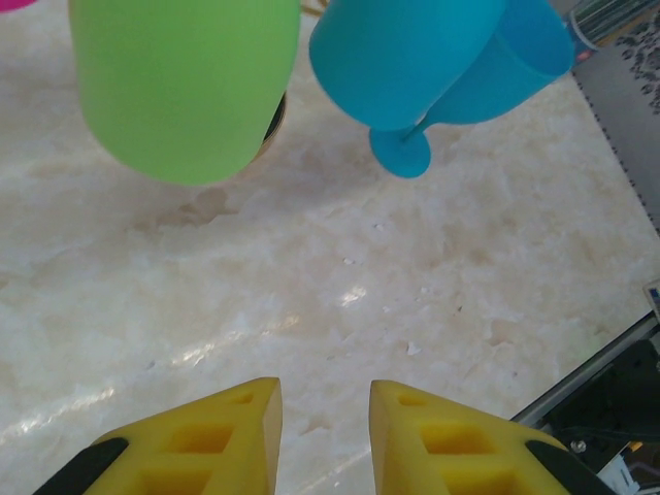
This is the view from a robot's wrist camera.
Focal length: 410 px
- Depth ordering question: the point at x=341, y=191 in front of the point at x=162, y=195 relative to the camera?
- no
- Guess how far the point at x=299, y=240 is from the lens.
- 351mm
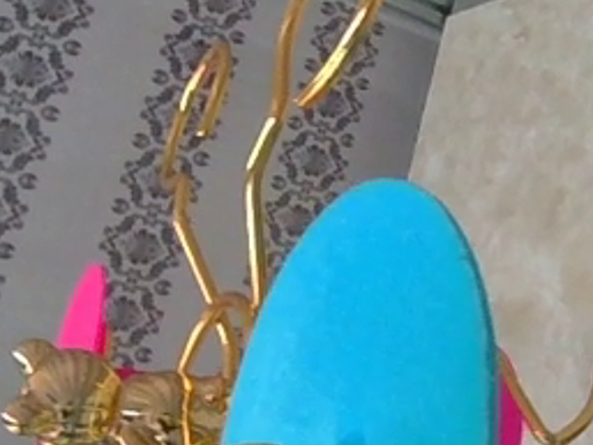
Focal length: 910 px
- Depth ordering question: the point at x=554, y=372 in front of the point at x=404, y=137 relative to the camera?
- yes
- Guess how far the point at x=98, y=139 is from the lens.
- 820mm
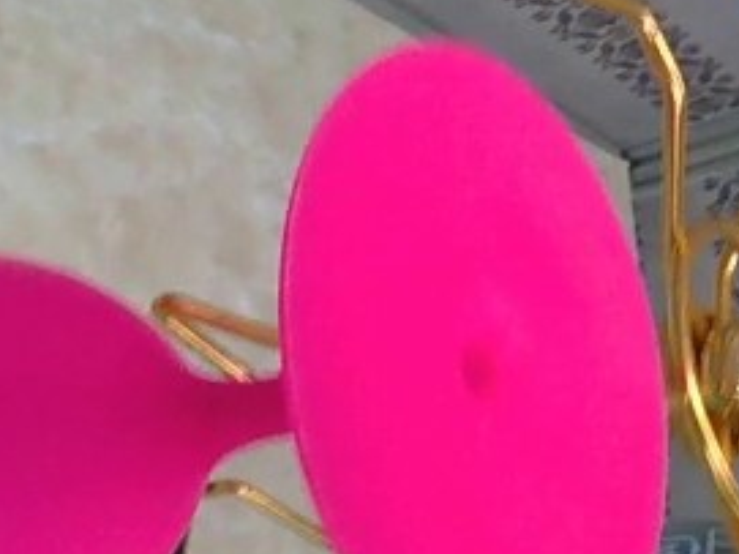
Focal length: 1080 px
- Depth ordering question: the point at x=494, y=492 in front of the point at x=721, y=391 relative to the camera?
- yes
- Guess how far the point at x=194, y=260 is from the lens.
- 509mm
